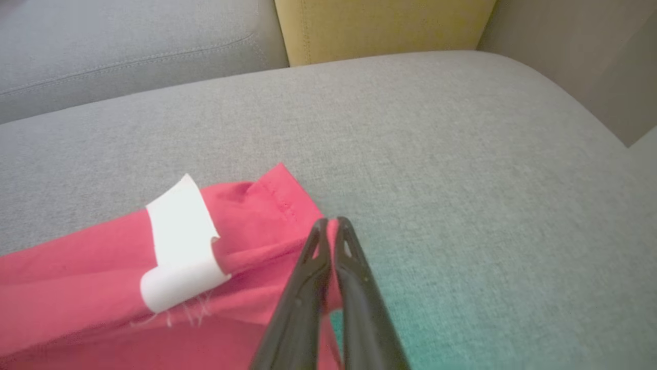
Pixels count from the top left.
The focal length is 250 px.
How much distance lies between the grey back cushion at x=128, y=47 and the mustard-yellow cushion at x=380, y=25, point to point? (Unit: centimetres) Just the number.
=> 36.7
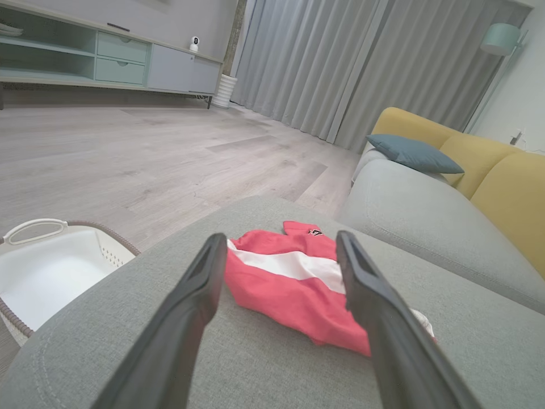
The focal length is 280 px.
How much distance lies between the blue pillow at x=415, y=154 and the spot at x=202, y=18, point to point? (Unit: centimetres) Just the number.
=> 254.1
